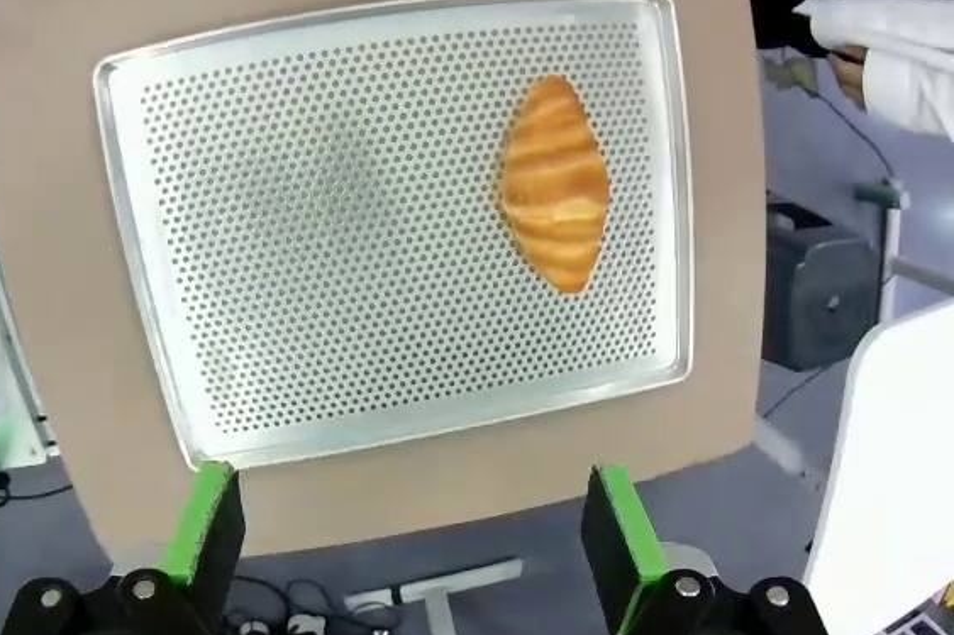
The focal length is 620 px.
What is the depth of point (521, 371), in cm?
45.9
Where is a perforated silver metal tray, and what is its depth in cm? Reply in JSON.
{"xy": [338, 295], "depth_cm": 42.5}
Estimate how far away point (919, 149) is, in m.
1.459
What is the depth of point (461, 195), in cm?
41.6
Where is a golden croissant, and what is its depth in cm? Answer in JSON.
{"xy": [553, 193], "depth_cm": 37.6}
